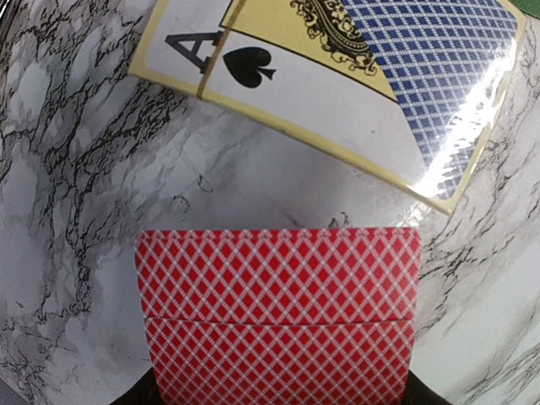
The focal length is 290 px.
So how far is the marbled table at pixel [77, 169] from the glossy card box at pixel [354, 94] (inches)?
3.8

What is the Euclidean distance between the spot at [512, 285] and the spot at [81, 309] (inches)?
7.7

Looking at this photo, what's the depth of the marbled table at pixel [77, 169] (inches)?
3.5

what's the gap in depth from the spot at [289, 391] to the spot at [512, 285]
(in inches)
1.3

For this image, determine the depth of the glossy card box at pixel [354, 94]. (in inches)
2.2

